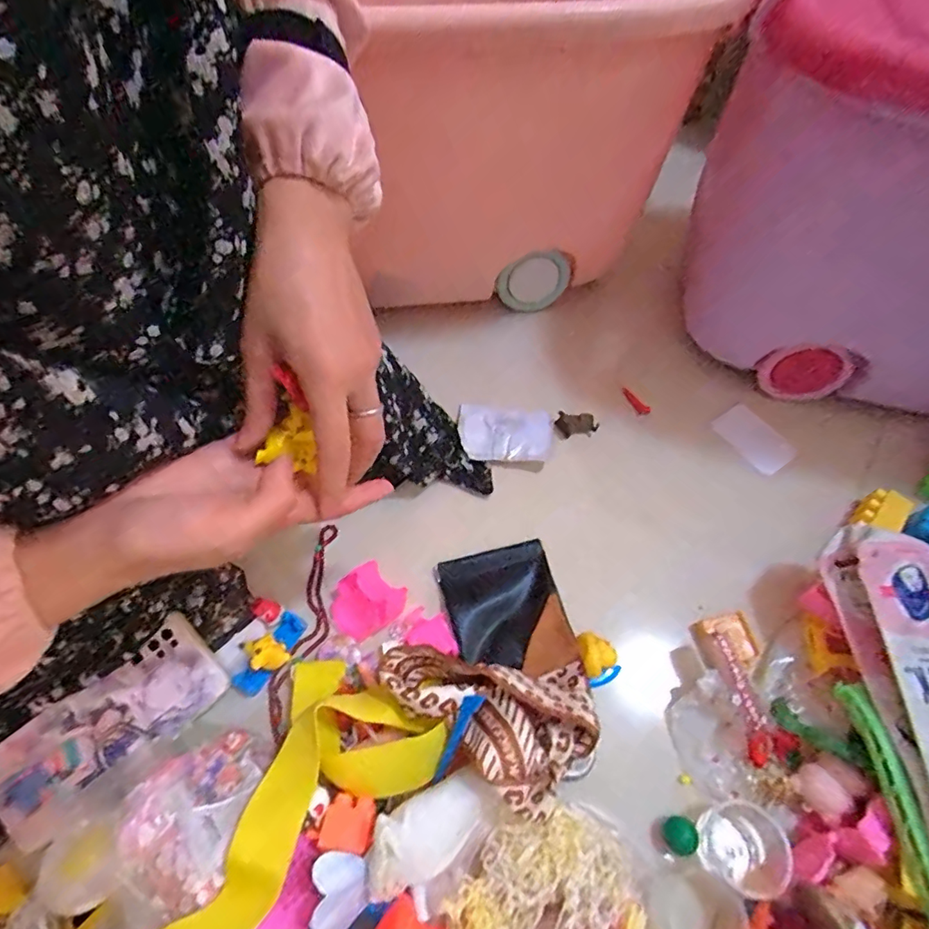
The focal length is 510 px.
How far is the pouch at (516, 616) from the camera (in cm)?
43.0
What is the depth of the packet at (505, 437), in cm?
52.4
